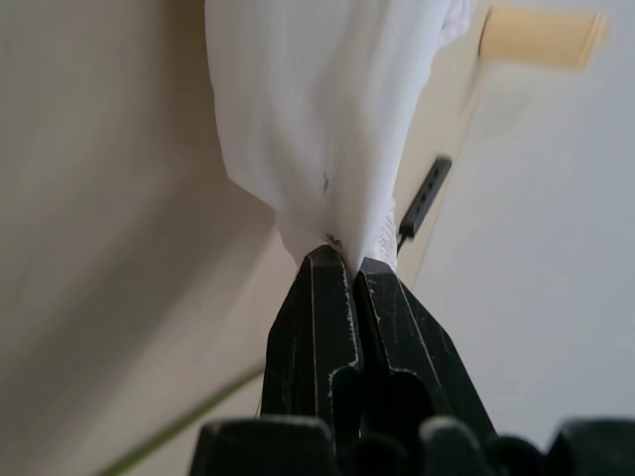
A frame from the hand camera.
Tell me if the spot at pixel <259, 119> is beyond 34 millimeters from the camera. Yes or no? yes
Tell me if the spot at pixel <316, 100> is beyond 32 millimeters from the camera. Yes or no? yes
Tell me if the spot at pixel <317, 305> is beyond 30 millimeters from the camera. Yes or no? yes
